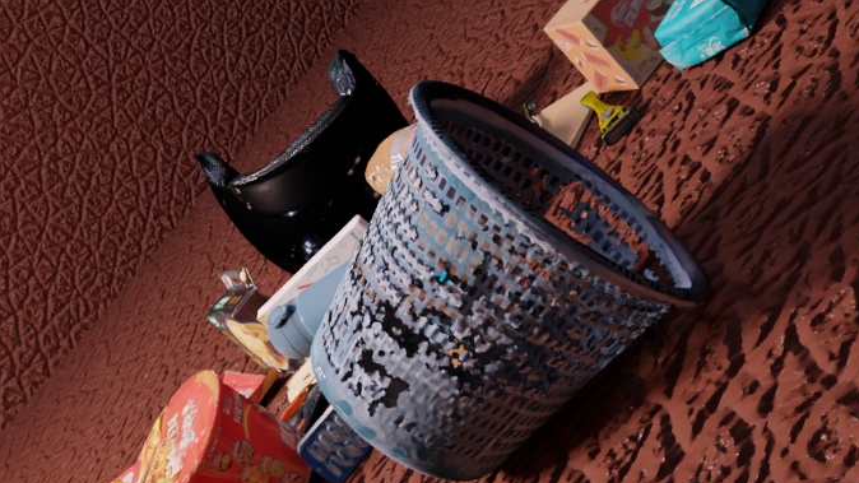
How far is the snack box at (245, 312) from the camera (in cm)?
132.6
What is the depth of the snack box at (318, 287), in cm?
125.9
